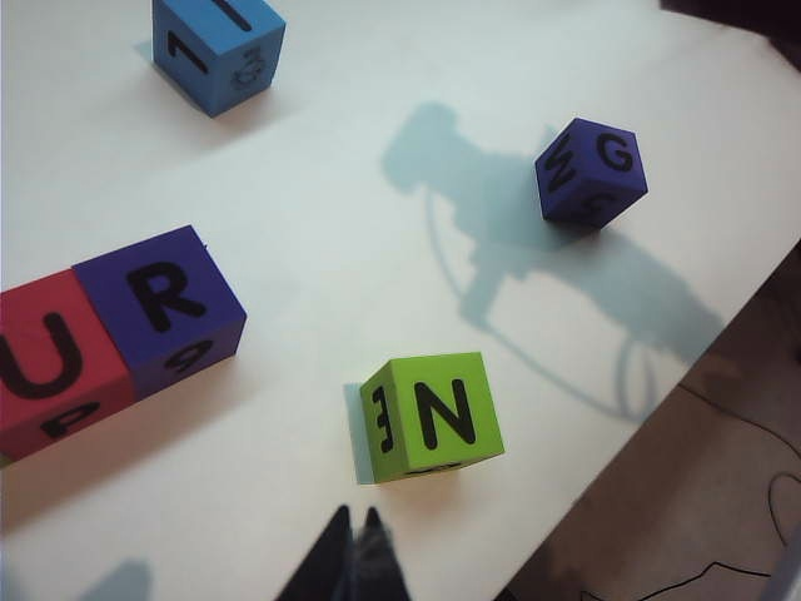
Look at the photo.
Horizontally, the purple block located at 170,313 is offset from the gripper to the left.
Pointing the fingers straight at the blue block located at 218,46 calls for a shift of 9.5 centimetres left and 5.1 centimetres up.
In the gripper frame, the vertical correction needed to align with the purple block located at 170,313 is 4.0 centimetres down.
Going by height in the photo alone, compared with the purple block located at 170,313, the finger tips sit lower.
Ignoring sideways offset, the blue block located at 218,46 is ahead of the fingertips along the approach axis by 26.4 centimetres.
